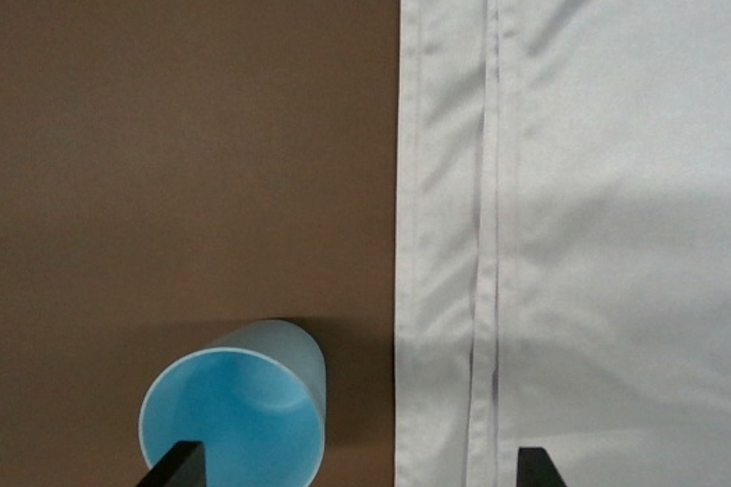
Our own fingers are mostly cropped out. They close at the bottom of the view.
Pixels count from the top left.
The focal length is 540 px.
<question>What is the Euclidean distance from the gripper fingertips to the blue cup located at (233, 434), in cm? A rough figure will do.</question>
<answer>14</answer>
